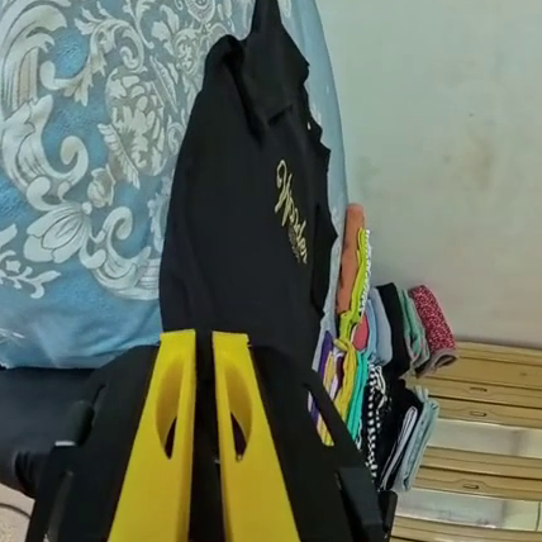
Which of these is closer to the viewer: the point at (405, 177) or the point at (79, 124)? Looking at the point at (405, 177) and the point at (79, 124), the camera sits closer to the point at (79, 124).
How far is the point at (118, 513) away from the point at (322, 39)? The point at (118, 513) and the point at (322, 39) sit about 1.126 metres from each other.
i need the depth for the point at (118, 513) Along the camera's viewing axis, the point at (118, 513) is 0.053 metres out.
Depth estimate for the point at (56, 181), please. The camera depth at the point at (56, 181) is 0.153 metres.
Say whether the point at (322, 39) sits closer to the lens than the point at (82, 300) does. no
What distance is there between the point at (79, 124) and the point at (405, 177)? As the crow flies, the point at (79, 124) to the point at (405, 177) is 1.322 metres.
Quick one: depth of the point at (512, 418)? The point at (512, 418) is at a depth of 1.636 metres.
How far are the point at (512, 418) and the point at (56, 181) from each other? Taking depth into account, the point at (512, 418) and the point at (56, 181) are 2.231 metres apart.
